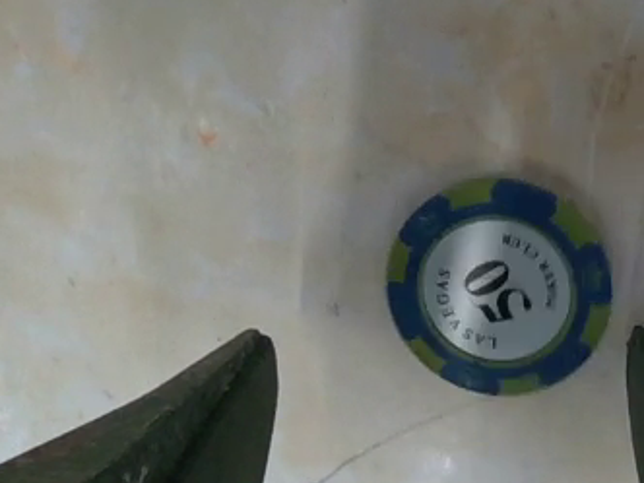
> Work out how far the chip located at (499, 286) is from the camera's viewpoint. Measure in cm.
14.8 cm
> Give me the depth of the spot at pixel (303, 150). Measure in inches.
6.0 in
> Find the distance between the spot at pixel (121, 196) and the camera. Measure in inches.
6.8 in
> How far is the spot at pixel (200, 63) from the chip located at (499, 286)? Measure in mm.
66 mm
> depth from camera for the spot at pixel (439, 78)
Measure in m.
0.137 m
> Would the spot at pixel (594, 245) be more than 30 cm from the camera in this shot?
no
